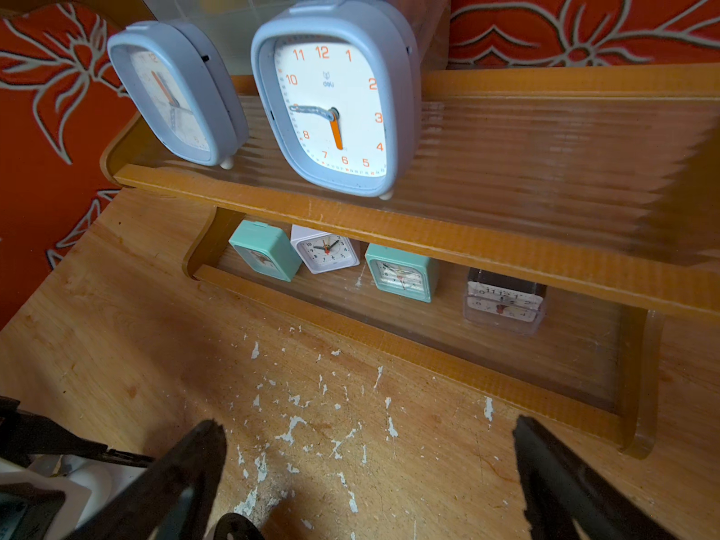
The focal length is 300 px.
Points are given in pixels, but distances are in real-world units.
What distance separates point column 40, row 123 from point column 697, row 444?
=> Estimated: 0.936 metres.
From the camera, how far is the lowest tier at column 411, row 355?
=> Its depth is about 0.285 metres.
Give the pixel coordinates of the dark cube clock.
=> column 505, row 299
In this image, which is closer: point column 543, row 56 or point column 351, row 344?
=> Point column 351, row 344 is nearer.
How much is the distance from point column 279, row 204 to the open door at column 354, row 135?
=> I can't see the open door here.
